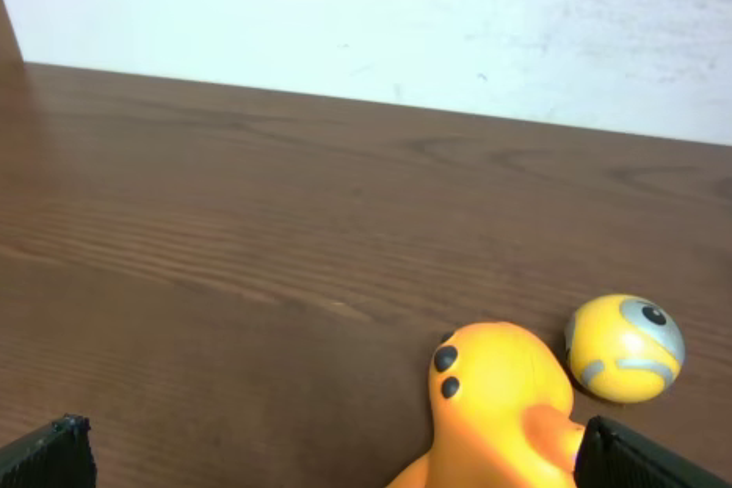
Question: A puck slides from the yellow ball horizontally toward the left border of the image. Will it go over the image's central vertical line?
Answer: yes

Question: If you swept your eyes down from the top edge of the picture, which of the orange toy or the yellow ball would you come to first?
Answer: the yellow ball

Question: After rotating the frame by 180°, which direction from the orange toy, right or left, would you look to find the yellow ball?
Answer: left

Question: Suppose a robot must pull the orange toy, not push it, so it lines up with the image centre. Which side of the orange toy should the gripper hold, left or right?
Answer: left

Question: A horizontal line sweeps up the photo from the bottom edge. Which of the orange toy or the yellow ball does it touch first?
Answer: the orange toy

